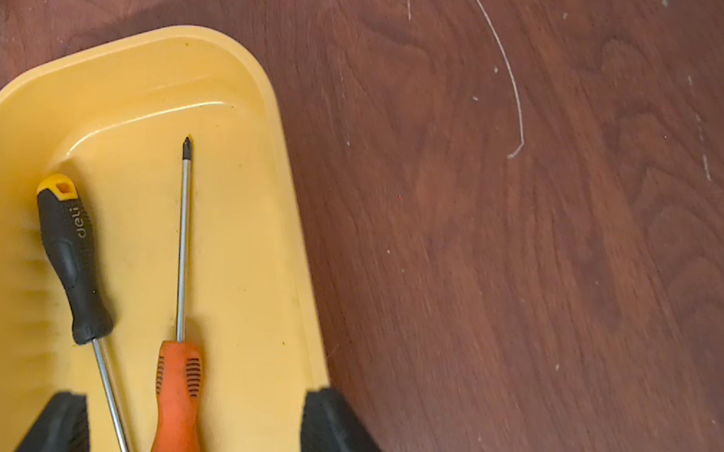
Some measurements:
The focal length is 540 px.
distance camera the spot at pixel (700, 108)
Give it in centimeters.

From where the picture was taken, the spot at pixel (700, 108) is about 28.8 cm away.

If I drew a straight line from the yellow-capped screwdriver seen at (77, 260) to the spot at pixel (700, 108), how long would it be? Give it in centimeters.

Between the yellow-capped screwdriver seen at (77, 260) and the spot at pixel (700, 108), the distance is 30.2 cm.

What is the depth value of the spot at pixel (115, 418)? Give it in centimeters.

The spot at pixel (115, 418) appears at a camera distance of 27.2 cm.

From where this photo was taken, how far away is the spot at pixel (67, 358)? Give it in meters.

The spot at pixel (67, 358) has a depth from the camera of 0.277 m.

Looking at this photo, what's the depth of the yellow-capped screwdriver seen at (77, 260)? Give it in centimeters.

Seen from the camera, the yellow-capped screwdriver seen at (77, 260) lies at a depth of 26.6 cm.

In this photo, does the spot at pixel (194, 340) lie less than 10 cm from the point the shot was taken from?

Nope

